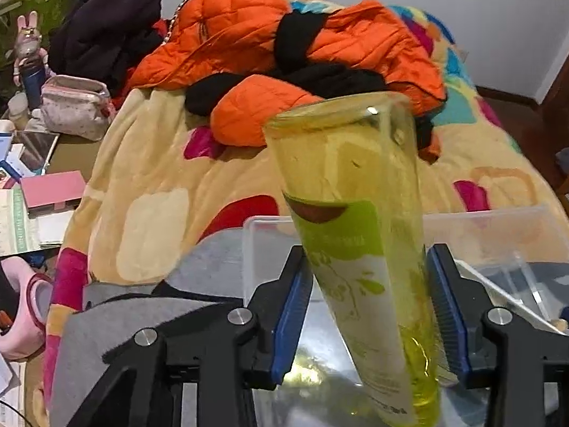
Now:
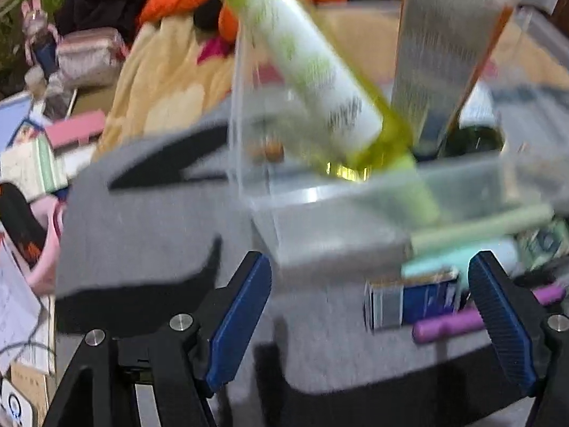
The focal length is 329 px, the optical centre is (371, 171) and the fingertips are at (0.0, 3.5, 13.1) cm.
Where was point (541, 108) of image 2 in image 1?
[533, 296]
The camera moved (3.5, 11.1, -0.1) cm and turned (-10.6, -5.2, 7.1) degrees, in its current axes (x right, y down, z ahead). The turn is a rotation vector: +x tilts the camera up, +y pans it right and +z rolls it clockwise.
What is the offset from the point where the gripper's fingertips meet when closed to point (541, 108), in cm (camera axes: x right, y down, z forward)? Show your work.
Same point in image 1: (533, 296)
Lens distortion: too large to triangulate
Depth by eye ≈ 27.9 cm
Right of the camera ≈ 16.2 cm
Down from the camera ≈ -6.0 cm
Offset = (right, down, depth) - fingertips = (16.2, -6.0, 27.9) - (0.0, 3.5, 13.1) = (16.2, -9.5, 14.8) cm
Between the fingers? no
